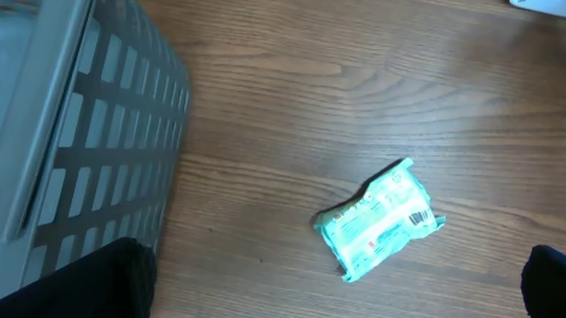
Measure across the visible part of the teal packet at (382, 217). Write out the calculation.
Actual size ≈ 10.9 cm
Edge pixels: (332, 249), (425, 191)
Size in pixels = √((425 - 332)² + (249 - 191)²) = 110 px
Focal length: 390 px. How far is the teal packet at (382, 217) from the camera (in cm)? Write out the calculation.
Depth = focal length · actual size / size in pixels = 390 · 10.9 / 110 = 38.6 cm
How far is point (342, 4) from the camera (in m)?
0.435
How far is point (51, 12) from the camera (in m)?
0.137
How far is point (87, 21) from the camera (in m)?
0.145
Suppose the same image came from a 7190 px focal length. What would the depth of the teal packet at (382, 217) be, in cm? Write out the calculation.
Depth = focal length · actual size / size in pixels = 7190 · 10.9 / 110 = 712.5 cm
